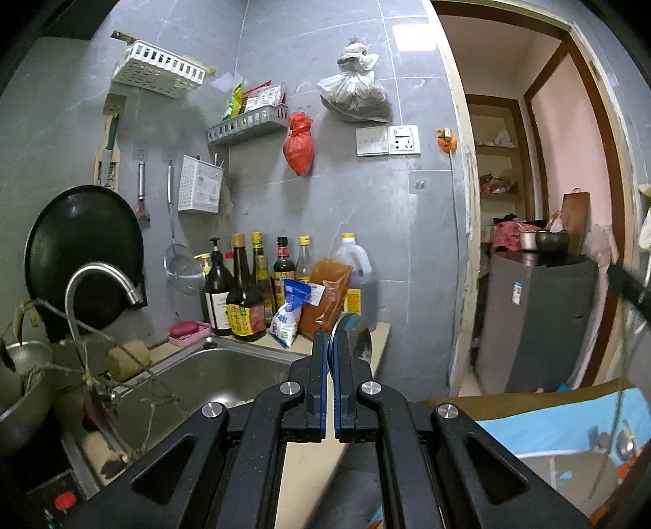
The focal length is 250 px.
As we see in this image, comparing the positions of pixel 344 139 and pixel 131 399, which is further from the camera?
pixel 344 139

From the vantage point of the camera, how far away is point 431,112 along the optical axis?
1.759ft

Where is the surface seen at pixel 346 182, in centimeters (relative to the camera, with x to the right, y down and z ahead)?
(5.5, -25.4, 65.9)

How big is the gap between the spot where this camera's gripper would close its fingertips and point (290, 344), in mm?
475

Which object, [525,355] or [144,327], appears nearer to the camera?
[144,327]

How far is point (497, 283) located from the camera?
1.16 metres

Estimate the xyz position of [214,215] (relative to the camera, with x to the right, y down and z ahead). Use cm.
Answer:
(-36.3, -19.0, 73.4)

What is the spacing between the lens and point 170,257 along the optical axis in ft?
1.92

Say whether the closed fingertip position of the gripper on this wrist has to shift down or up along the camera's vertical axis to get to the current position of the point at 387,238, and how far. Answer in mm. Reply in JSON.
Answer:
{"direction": "up", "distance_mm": 133}

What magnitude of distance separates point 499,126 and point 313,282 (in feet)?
6.88

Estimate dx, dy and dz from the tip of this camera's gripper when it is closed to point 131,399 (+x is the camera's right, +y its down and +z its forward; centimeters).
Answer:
(-36.8, 20.0, 18.7)

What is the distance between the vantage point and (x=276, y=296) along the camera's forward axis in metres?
0.71

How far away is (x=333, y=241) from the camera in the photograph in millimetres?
704

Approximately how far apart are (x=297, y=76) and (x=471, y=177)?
2.079 feet

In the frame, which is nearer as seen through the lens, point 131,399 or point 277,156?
point 131,399

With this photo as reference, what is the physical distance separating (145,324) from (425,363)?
2.606 feet

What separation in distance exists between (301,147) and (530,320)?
44.96 inches

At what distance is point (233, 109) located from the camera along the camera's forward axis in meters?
0.61

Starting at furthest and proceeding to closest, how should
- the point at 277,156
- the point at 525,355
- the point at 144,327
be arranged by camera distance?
the point at 525,355 → the point at 277,156 → the point at 144,327

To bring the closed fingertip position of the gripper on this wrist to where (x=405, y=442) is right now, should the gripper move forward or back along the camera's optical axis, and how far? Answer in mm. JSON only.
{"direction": "back", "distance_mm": 80}

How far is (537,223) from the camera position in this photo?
1.27m

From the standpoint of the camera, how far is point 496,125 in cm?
145.0

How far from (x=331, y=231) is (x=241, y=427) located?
26.04 inches

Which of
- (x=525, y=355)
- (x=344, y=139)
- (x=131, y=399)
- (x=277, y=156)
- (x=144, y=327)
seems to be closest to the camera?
(x=131, y=399)

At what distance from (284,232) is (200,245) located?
26.6cm

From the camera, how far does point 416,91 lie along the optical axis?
1.746 feet

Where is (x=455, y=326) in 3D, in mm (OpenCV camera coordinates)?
(364, 146, 633)
